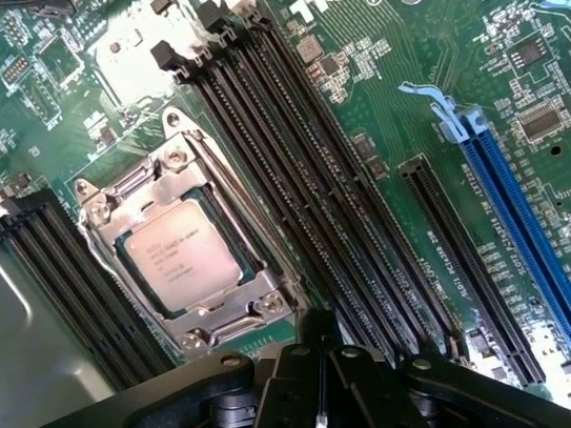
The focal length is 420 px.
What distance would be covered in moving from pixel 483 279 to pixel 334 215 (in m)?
0.054

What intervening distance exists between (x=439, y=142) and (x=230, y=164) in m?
0.076

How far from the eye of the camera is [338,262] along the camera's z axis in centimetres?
15.7

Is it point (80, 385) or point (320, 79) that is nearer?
point (320, 79)

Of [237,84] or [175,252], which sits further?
[175,252]

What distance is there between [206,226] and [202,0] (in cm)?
8.2

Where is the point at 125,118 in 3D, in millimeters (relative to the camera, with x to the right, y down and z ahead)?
(-65, -39, 166)

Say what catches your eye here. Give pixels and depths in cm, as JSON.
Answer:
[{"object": "cpu", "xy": [186, 252], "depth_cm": 16.9}]

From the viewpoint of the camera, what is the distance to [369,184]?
0.473ft

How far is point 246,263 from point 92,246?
0.245 ft

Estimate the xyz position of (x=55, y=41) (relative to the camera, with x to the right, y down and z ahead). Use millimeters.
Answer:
(-93, -69, 164)

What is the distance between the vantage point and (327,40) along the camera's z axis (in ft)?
0.451

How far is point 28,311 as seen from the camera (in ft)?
0.670

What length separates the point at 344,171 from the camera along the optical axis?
145mm

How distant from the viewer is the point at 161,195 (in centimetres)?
16.4

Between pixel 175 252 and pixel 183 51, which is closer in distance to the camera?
pixel 183 51

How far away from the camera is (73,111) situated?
171 mm

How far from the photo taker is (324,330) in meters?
0.137
